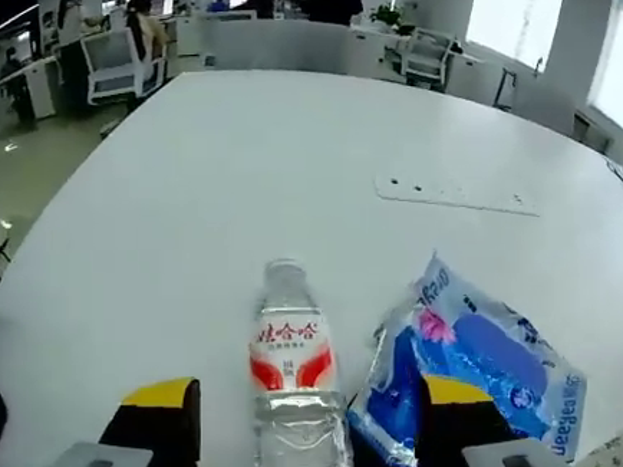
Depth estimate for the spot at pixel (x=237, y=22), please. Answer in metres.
~0.769 m
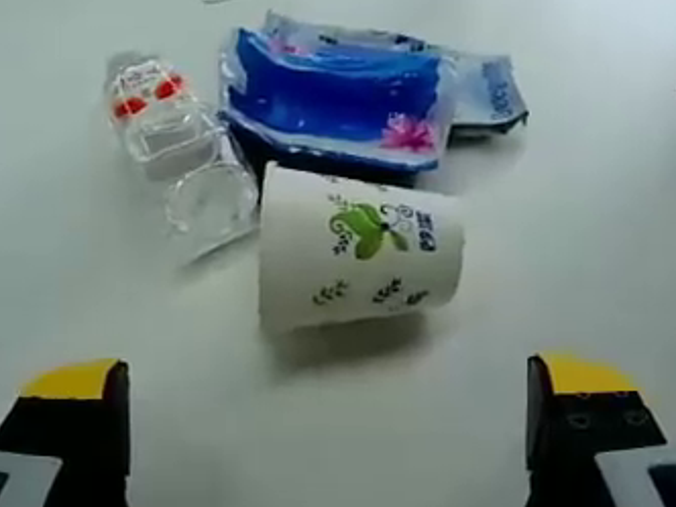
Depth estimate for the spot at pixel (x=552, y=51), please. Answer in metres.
~0.377 m
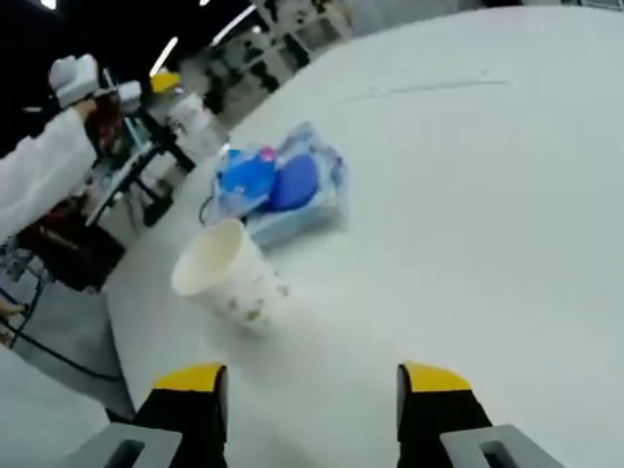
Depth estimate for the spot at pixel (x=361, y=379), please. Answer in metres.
~0.158 m
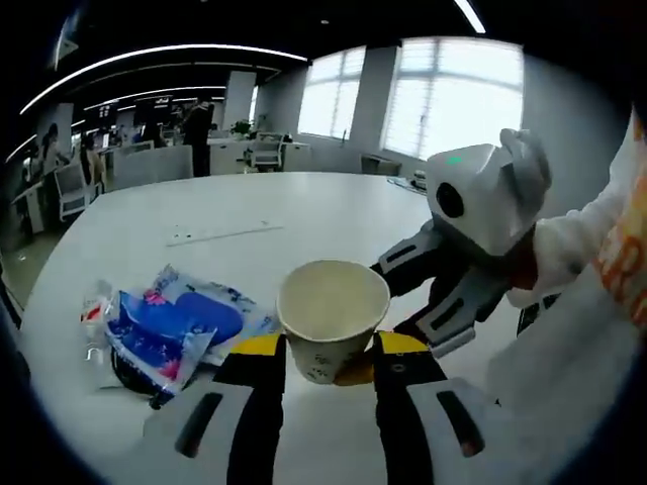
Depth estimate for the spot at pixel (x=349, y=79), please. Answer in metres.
~2.861 m
